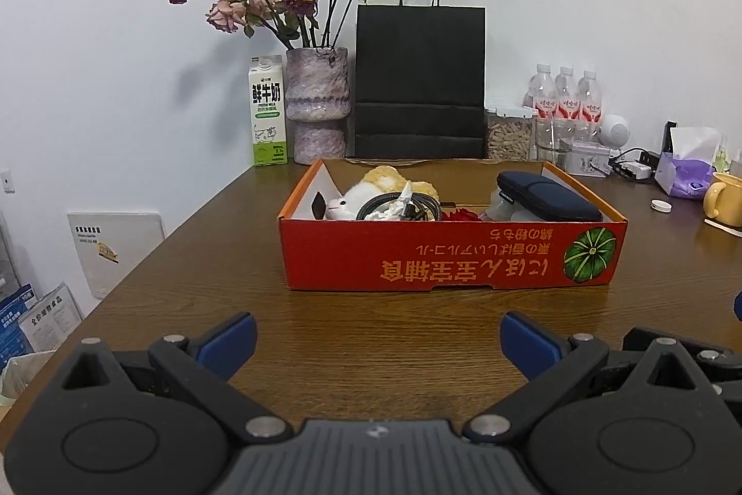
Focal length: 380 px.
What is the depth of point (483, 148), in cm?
75.9
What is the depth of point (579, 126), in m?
0.76
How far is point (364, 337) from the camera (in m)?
0.29
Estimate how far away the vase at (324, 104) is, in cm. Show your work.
Actual size ≈ 13.1 cm
Endpoints: (285, 107), (350, 103)
Size in pixels = √((350 - 285)² + (107 - 103)²) = 65 px
Depth = focal length × actual size / size in pixels = 380 × 13.1 / 65 = 76.6 cm
